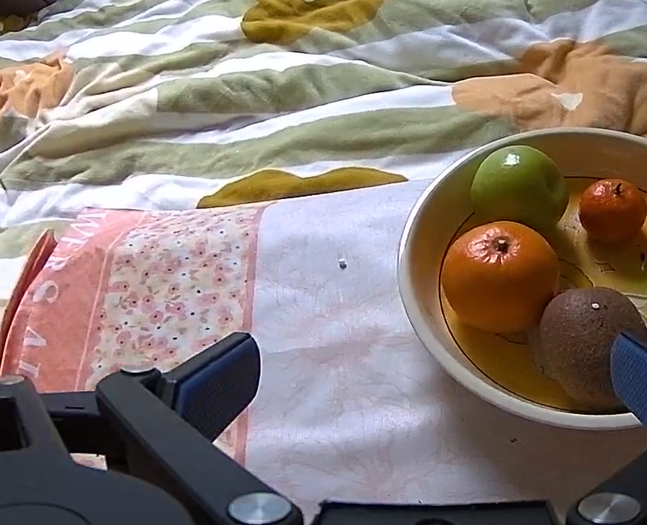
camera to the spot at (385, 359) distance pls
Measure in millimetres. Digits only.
313
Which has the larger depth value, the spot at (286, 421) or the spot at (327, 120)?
spot at (327, 120)
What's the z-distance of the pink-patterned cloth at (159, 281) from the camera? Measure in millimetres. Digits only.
384
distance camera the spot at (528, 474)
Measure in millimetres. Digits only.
253
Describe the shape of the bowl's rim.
Round
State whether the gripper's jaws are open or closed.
The gripper's jaws are open.
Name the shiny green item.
A green apple
